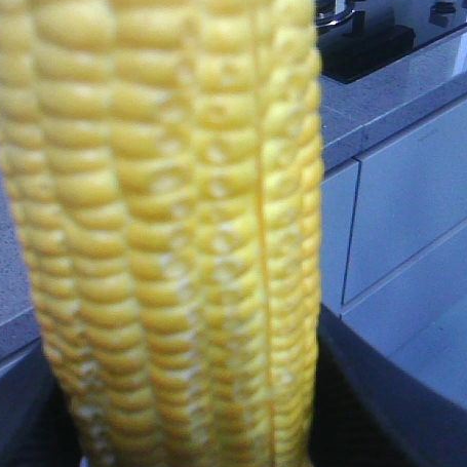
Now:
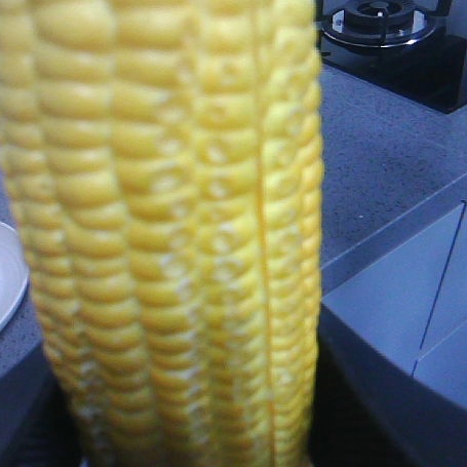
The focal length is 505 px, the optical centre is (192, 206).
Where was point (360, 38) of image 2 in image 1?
hidden
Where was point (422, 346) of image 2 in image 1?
[343, 301]
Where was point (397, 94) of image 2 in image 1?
hidden
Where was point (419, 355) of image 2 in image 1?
[342, 310]
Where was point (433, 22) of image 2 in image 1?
[353, 5]
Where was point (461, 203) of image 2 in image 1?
[355, 162]
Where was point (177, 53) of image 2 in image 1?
moved
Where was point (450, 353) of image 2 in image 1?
[375, 308]
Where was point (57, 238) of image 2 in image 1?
moved
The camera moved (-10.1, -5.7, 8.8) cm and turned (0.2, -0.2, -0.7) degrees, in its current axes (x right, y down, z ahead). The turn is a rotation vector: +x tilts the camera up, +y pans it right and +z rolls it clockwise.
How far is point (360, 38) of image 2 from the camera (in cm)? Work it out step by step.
Match in image 1: hidden, so can't triangulate
Estimated depth ~ 82.3 cm
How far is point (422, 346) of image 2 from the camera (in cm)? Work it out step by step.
Match in image 1: (343, 301)
Lens distortion: small
Corrected for the turn = (343, 301) rotated by (-0.2, 0.2, 0.7) degrees = (344, 305)
Disparity in x = 344 - 422 = -78 px
Pixels from centre = 344 - 192 = 152 px
Depth = (focal length * move right - pixels from centre * move ahead) / disparity = (505 * (-10.1) - 152 * 8.8) / (-78) = (-5100.5 - 1337.6) / (-78) = -6438.1 / (-78) = 82.5 cm
